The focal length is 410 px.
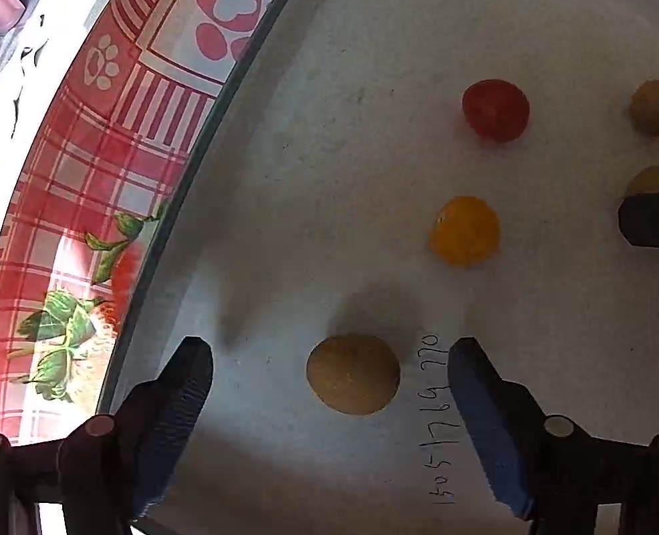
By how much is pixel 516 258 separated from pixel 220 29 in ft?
0.460

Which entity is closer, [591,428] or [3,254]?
[3,254]

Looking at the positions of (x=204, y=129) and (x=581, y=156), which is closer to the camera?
(x=204, y=129)

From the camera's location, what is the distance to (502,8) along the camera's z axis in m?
0.144

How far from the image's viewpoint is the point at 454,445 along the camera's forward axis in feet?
0.414

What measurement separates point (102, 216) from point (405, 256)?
103 millimetres

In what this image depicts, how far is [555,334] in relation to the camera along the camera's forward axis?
0.423 feet

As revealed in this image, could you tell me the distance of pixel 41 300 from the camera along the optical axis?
0.360 ft

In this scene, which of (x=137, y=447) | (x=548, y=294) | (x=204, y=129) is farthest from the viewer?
(x=548, y=294)

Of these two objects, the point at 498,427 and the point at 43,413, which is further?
the point at 43,413

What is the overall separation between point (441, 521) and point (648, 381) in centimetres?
9.9

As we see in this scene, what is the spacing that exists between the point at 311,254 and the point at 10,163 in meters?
0.986

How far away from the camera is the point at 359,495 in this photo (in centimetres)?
12.5

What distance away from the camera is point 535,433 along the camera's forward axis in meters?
0.071

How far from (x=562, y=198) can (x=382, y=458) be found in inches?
4.42

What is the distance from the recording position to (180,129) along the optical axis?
0.136m

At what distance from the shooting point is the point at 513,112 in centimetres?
11.9

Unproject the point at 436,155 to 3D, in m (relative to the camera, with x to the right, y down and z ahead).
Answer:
(0.038, -0.039, 0.137)

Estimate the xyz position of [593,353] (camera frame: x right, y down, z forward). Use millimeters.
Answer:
(97, 34, 128)

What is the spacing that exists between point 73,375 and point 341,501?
10.2 cm

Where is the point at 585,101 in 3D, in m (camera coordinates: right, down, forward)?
(0.107, -0.067, 0.138)

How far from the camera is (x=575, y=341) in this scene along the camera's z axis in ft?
0.422

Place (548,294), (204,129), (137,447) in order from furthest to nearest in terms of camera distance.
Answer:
(548,294), (204,129), (137,447)
